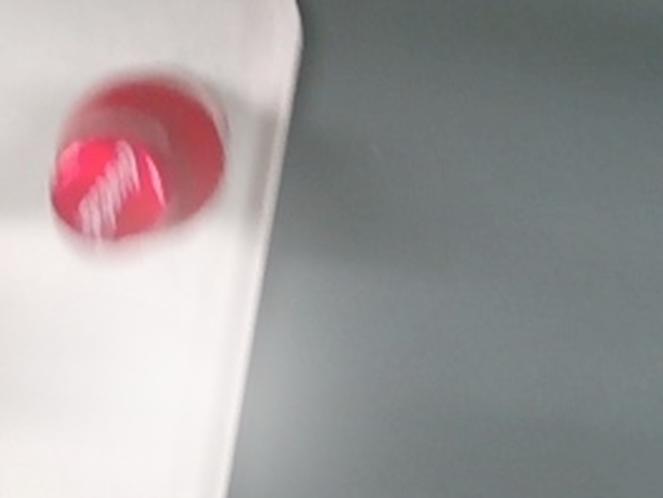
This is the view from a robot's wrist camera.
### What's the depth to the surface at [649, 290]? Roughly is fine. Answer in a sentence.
That's 0.43 m.

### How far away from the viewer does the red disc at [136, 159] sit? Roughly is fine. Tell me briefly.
Around 0.28 m.

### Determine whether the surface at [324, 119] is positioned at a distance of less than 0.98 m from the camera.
Yes.

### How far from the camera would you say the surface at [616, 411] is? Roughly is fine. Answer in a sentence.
It's 0.44 m away.

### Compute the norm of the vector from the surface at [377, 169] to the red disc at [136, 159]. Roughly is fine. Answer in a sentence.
I get 0.15 m.

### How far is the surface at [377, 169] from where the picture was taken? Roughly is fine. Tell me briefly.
Around 0.41 m.

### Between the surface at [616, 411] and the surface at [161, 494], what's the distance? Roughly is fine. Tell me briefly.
Estimated: 0.20 m.

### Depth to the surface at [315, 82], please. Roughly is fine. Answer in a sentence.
Its depth is about 0.40 m.

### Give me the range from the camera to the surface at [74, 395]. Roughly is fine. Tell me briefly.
0.41 m, roughly.

